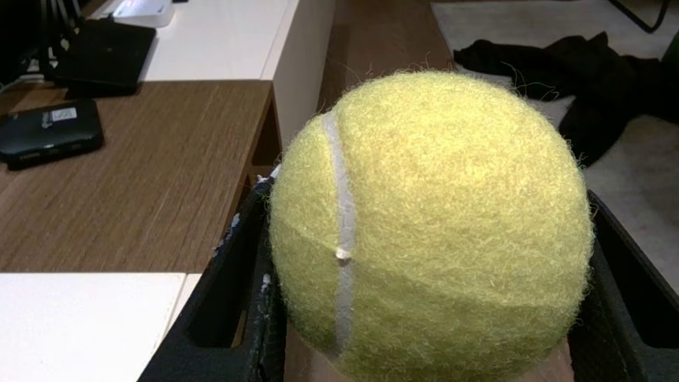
Query: Taking the surface at column 102, row 360 as the closer one, how much farther is the surface at column 24, row 163?
[A] 0.192 metres [B] 0.635 metres [C] 0.349 metres [D] 0.105 metres
Result: A
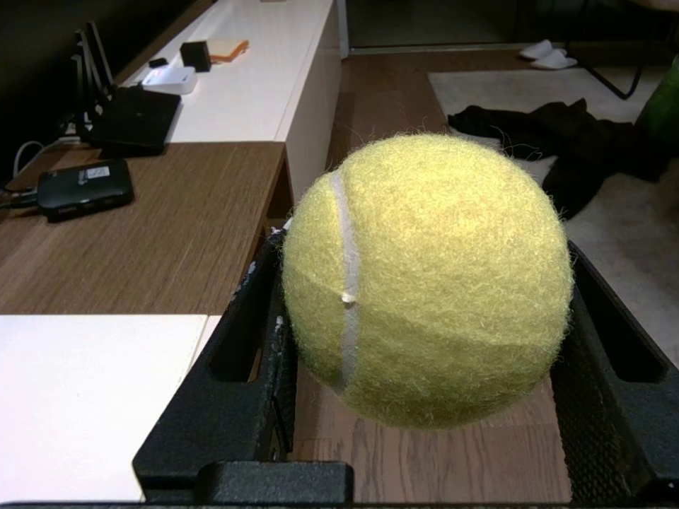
Query: Taking the surface at column 222, row 201 as the closer one, how much farther is the surface at column 376, row 116?
[A] 1.133 metres [B] 0.294 metres [C] 0.577 metres
Result: A
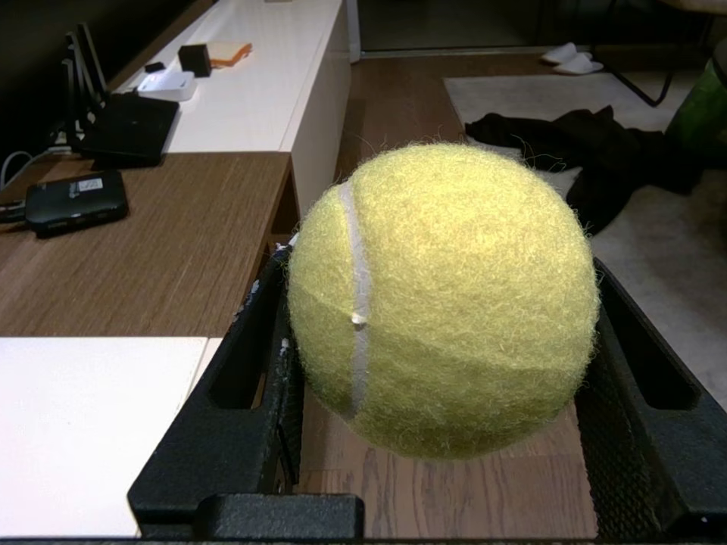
Query: Taking the surface at column 168, row 207 as the closer one, how much farther is the surface at column 659, row 214?
[A] 0.361 metres [B] 0.628 metres
Result: B
